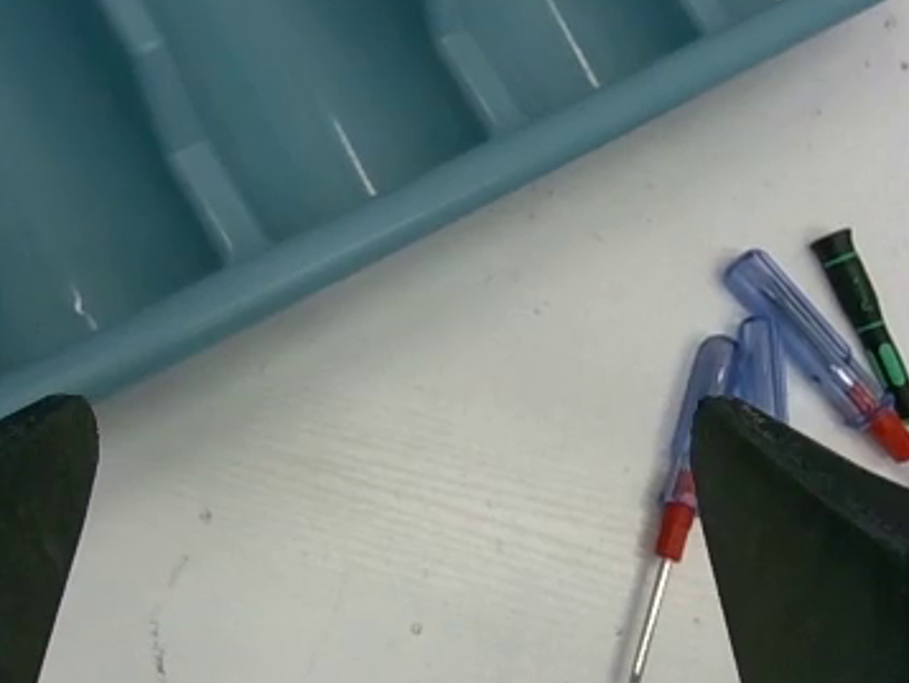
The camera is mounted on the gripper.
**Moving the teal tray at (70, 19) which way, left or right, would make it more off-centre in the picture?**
left

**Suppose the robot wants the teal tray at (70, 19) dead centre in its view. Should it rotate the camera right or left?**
left

